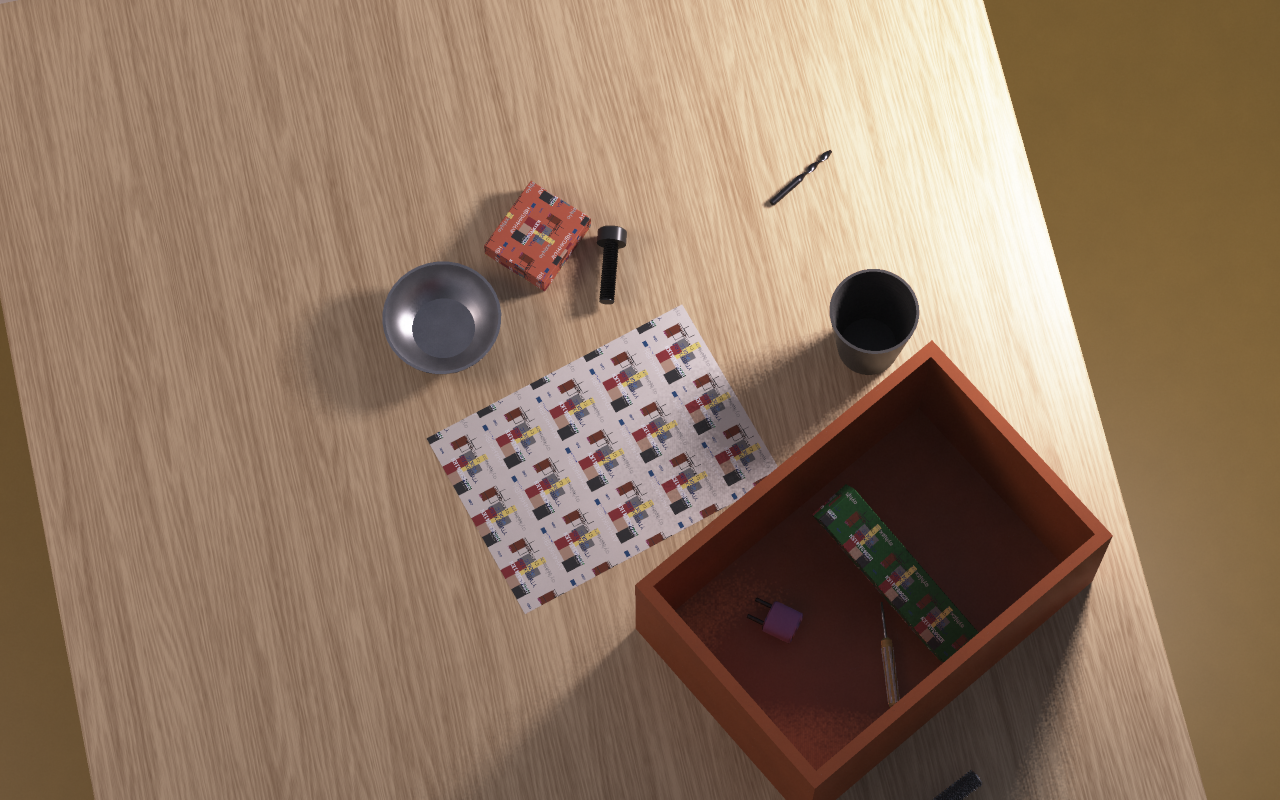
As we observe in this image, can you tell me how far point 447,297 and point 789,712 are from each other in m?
0.555

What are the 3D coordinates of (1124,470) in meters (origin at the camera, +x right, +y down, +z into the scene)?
(0.616, 0.090, 4.724)

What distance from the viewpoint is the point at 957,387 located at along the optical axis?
3.611 metres

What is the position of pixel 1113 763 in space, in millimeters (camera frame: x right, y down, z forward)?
(467, 359, 3666)

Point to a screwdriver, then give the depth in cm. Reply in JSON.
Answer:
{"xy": [889, 665], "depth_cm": 368.1}

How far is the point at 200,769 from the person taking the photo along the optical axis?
3664mm

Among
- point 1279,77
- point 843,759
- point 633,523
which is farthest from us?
point 1279,77

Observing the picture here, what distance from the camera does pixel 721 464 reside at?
375.9 cm

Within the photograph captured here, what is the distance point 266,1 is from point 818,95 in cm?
59.0

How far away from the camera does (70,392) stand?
3783 millimetres

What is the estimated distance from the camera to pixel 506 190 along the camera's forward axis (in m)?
3.850

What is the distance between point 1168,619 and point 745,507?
1244 mm

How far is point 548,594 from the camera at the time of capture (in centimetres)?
371.8

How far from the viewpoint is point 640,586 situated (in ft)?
11.631

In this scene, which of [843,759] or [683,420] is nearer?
[843,759]

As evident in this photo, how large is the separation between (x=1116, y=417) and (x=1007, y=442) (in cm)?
117.7

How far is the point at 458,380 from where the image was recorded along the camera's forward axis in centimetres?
378.7
